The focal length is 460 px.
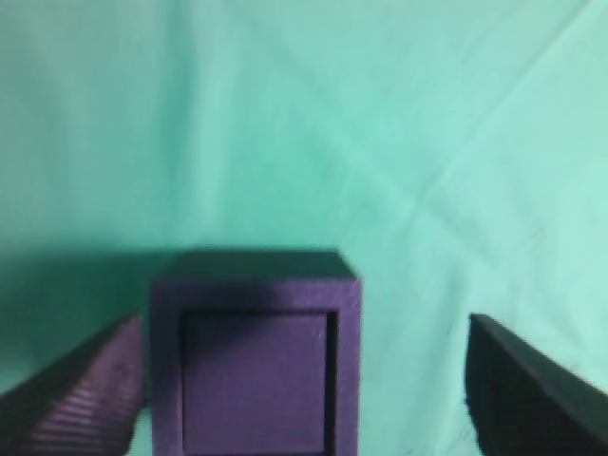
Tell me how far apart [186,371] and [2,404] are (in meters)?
0.11

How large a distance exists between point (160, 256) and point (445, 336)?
16.4 centimetres

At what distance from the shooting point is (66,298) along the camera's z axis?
25.0 centimetres

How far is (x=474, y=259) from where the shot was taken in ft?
0.86

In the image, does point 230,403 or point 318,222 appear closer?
point 230,403

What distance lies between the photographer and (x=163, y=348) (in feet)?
0.57

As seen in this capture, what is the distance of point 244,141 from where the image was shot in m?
0.24

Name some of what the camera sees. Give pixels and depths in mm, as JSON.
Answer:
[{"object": "purple cube block", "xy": [255, 382], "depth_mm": 180}]

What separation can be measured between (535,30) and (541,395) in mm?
222

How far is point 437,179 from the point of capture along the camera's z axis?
0.836 ft

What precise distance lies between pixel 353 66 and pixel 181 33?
8.9cm

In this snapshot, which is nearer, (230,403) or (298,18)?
(230,403)

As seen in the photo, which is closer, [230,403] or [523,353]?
[523,353]

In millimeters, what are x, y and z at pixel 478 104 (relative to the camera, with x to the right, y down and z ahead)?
(92, -57, 251)

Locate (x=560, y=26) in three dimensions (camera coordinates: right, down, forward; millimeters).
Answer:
(133, -97, 247)

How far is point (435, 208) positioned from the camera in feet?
0.84

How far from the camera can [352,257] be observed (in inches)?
10.13

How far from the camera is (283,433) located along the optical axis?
183 millimetres
